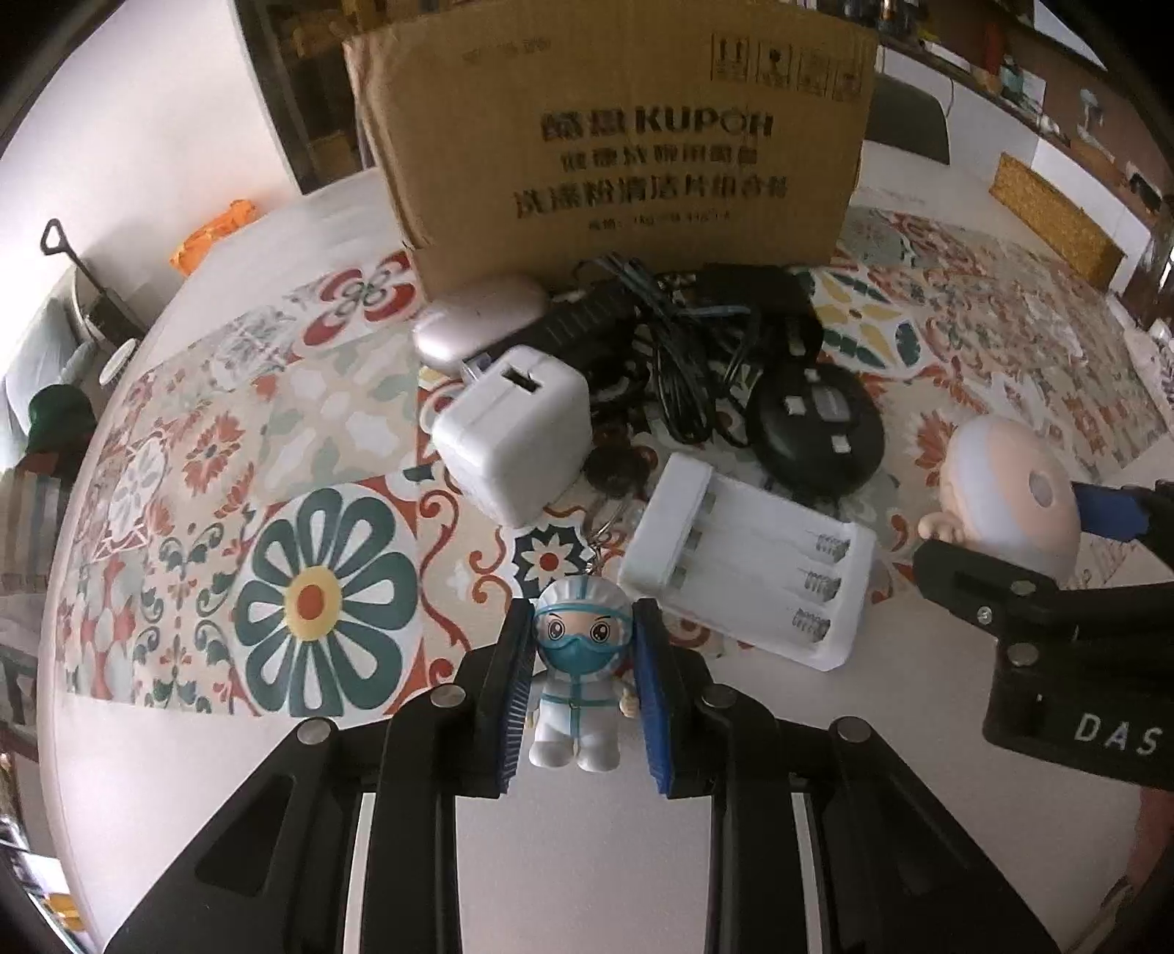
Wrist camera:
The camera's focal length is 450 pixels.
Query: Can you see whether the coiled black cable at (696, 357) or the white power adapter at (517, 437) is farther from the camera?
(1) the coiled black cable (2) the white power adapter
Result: 1
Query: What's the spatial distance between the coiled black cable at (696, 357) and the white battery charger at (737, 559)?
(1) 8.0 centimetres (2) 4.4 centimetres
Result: 1
